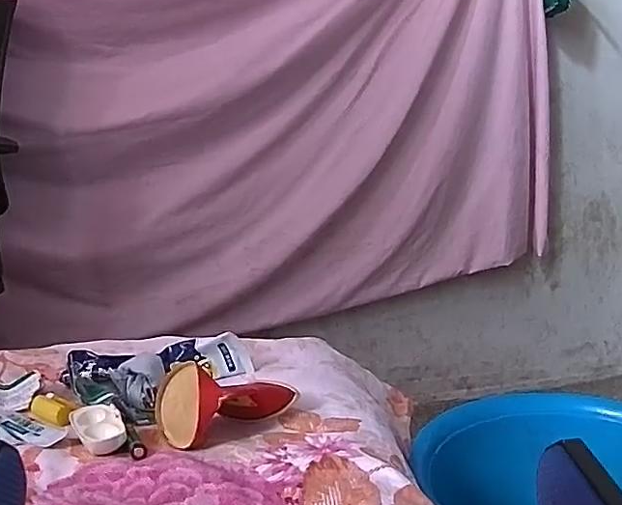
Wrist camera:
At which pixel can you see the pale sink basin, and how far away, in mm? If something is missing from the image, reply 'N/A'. N/A
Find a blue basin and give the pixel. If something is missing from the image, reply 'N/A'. (x=504, y=486)
